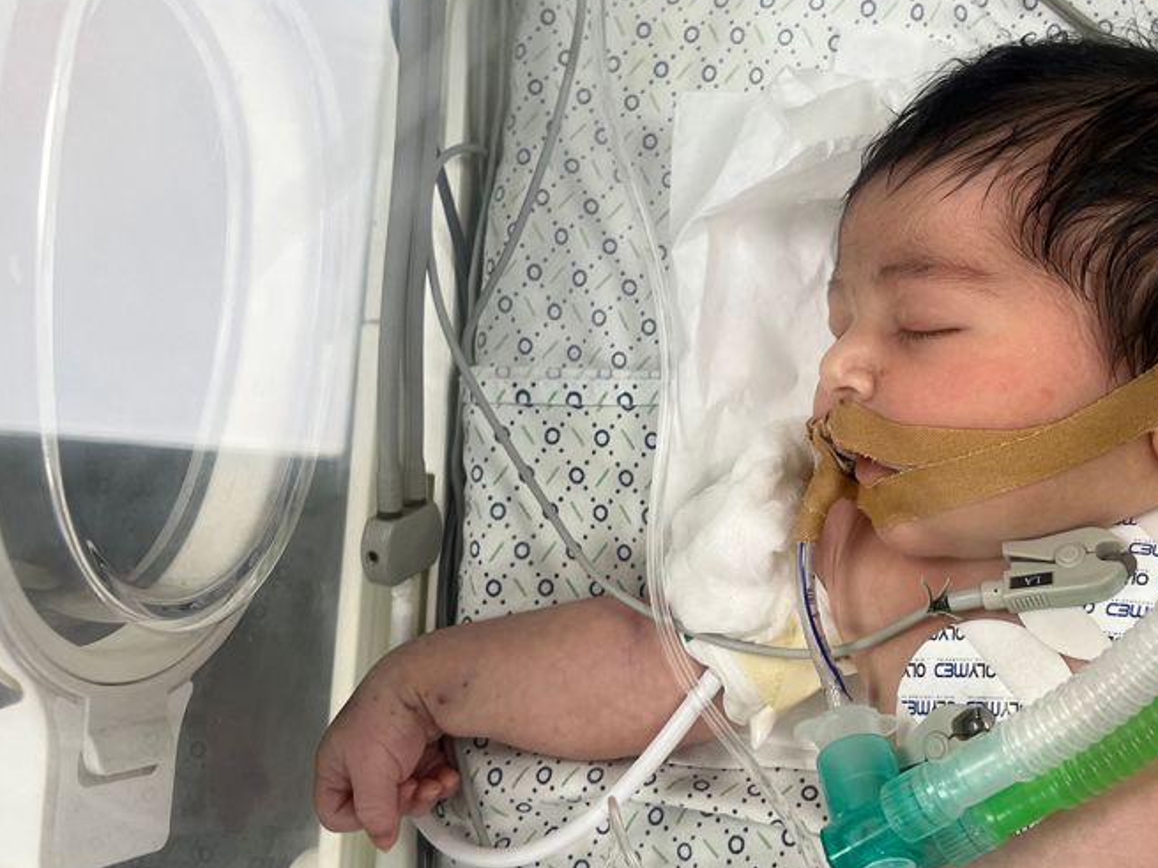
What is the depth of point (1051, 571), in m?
0.30
